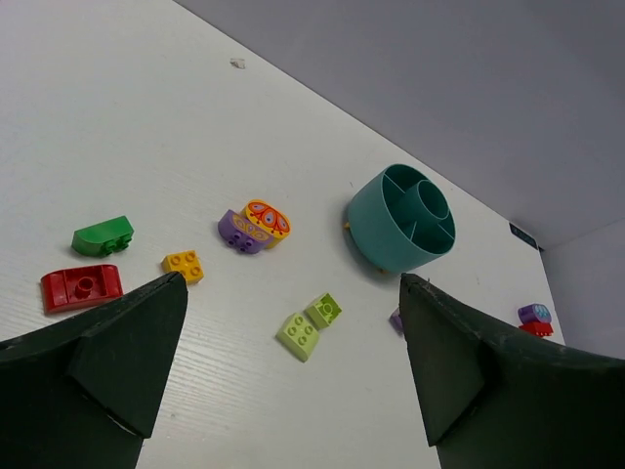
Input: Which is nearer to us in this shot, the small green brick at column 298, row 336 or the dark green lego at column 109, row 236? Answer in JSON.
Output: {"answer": "dark green lego"}
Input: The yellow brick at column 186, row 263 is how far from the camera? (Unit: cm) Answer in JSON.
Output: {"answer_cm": 39.9}
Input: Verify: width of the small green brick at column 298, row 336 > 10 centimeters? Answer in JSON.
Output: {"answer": false}
